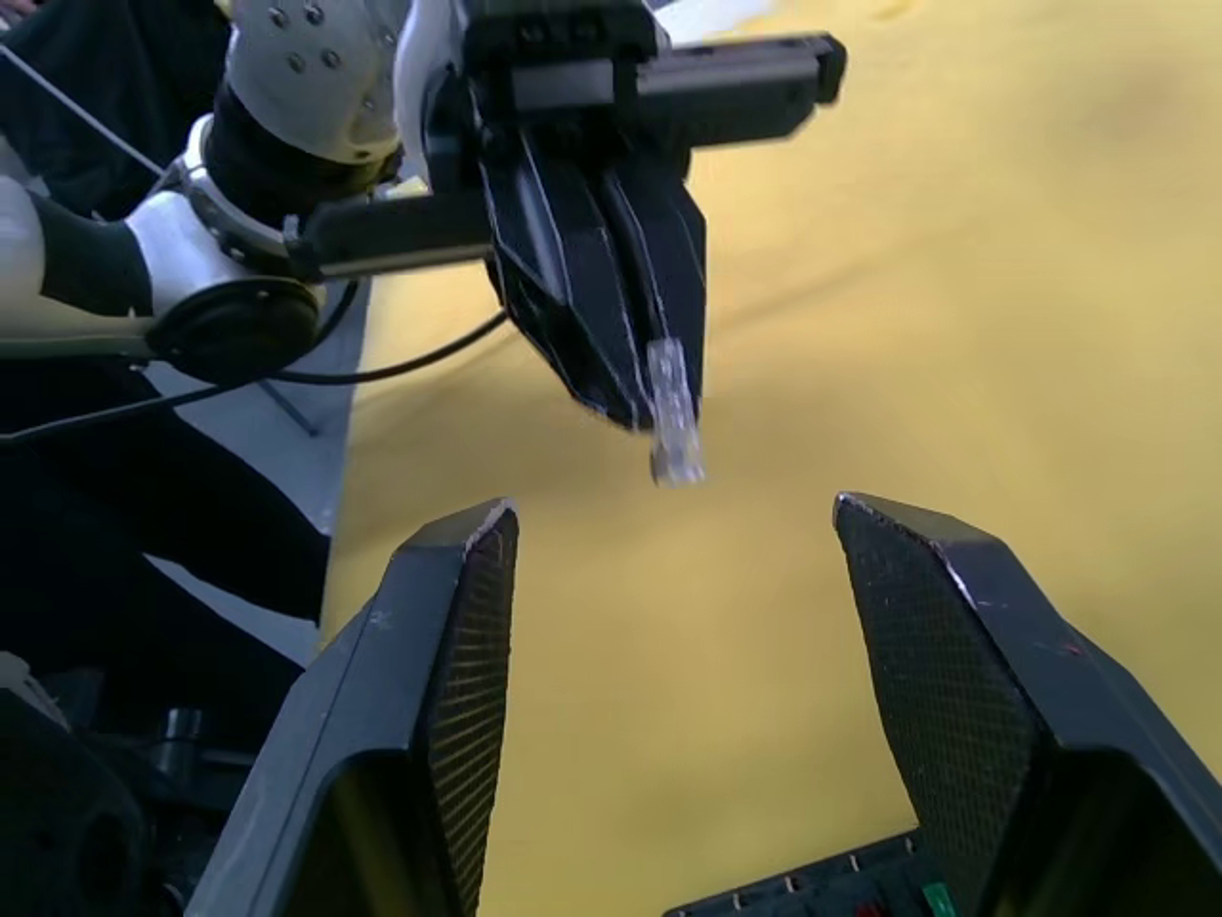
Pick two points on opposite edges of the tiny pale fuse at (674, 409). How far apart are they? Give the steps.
True span ~ 2.2 cm
Opposite edges: (672, 338), (678, 484)
Span in pixels = sqrt((678 - 672)**2 + (484 - 338)**2) = 146 px
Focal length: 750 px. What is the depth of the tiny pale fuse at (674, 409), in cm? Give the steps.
Distance = focal length * true span / span in pixels = 750 * 2.2 / 146 = 11.3 cm
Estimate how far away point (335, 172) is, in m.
0.261
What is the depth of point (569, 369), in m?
0.124
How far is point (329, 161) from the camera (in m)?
0.256
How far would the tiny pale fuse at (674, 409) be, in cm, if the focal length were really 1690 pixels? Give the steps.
Distance = focal length * true span / span in pixels = 1690 * 2.2 / 146 = 25.5 cm
